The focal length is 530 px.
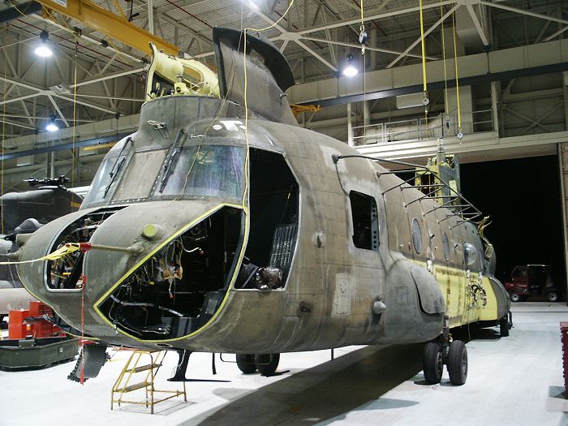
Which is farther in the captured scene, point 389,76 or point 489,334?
point 389,76

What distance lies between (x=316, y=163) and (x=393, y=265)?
7.06 feet

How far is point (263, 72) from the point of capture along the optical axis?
8.30 meters

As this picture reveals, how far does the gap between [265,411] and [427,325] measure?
9.33 ft

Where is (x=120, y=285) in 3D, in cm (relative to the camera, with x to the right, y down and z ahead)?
(-155, 69, 505)

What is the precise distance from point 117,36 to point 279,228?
570 inches

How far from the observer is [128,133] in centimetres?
3066

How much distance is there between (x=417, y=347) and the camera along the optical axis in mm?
13922

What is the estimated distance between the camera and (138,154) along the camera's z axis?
6895mm

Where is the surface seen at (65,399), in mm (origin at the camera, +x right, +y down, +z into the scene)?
(-3688, 3147, 8961)

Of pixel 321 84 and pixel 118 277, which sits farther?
pixel 321 84

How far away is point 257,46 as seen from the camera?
322 inches

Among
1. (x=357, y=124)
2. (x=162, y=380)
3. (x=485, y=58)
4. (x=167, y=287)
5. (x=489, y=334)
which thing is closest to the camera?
(x=167, y=287)

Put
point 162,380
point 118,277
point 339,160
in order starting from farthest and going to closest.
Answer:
1. point 162,380
2. point 339,160
3. point 118,277

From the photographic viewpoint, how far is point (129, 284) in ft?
18.9

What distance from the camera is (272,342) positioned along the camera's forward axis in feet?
20.0

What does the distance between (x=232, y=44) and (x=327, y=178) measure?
2.42 metres

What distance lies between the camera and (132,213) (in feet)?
18.3

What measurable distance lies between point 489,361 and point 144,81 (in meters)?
15.7

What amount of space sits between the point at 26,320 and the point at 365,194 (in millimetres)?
9289

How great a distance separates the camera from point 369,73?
82.2ft

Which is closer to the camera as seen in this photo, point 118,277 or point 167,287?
point 118,277

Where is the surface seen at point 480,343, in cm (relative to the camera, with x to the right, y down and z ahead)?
(546, 362, 1473)
